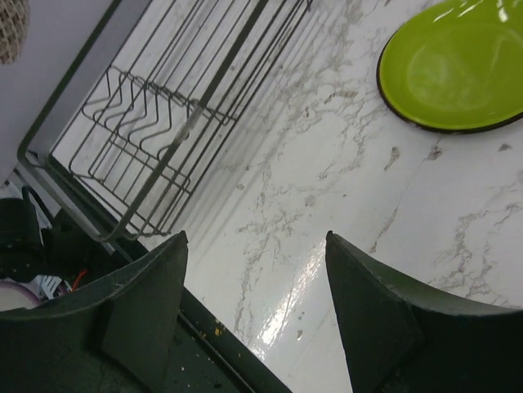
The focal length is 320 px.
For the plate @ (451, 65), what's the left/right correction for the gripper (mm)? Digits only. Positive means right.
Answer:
+198
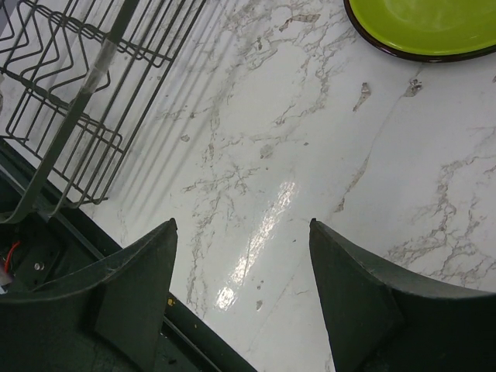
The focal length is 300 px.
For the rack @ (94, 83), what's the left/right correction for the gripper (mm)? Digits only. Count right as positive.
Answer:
-112
